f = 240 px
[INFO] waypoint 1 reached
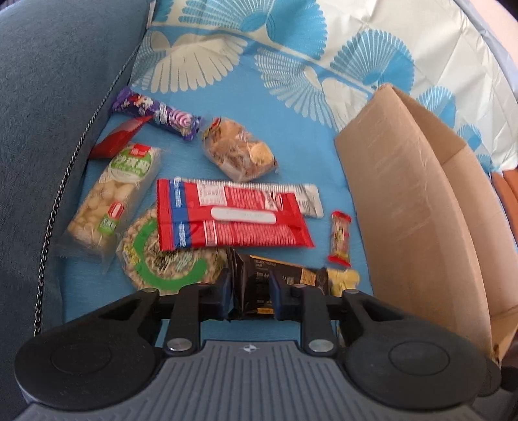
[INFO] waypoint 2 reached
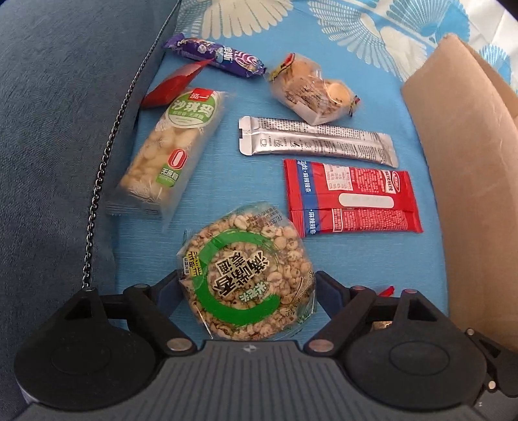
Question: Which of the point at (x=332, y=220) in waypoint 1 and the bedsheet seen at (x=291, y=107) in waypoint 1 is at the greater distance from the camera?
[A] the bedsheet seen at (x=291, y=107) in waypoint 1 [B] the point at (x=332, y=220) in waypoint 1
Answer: [A]

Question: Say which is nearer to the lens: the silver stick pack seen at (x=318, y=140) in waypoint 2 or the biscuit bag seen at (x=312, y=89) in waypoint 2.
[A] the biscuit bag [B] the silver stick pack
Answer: [A]

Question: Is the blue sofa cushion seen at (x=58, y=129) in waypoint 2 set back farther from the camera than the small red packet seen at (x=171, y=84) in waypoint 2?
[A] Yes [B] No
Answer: [B]

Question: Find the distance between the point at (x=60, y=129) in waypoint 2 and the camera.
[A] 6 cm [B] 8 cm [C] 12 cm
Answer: [B]

